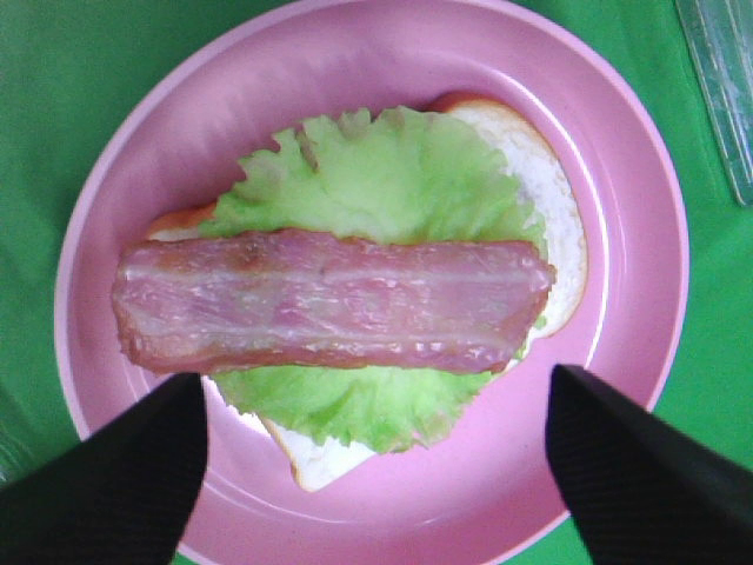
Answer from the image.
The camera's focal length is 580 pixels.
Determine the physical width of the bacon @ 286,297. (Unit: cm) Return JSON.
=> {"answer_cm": 4.2}
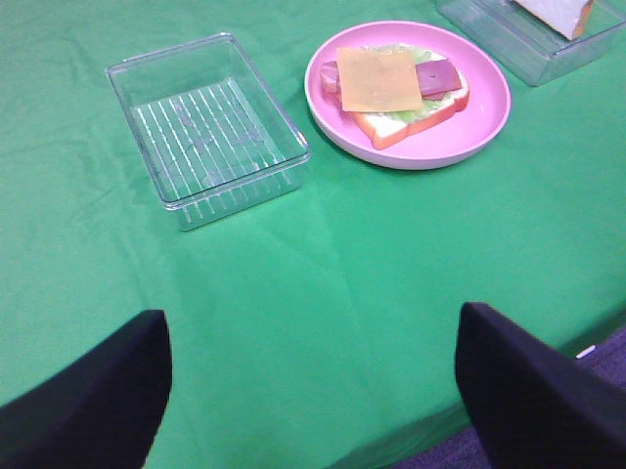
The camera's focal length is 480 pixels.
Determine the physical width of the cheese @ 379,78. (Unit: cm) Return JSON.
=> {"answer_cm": 7.9}
